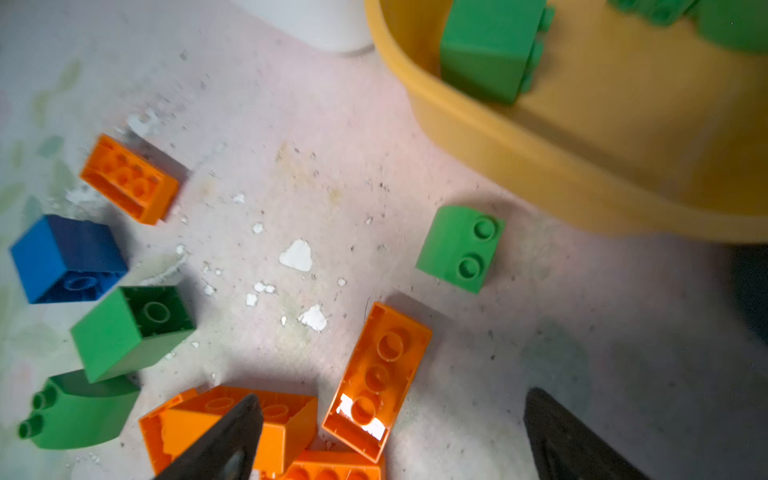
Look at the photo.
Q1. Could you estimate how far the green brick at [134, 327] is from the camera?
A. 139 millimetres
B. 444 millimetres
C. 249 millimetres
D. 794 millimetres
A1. A

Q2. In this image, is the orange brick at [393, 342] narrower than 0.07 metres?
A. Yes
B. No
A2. A

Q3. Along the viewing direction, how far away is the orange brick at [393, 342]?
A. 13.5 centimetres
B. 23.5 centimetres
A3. A

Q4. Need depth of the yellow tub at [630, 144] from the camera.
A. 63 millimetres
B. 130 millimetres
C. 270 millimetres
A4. B

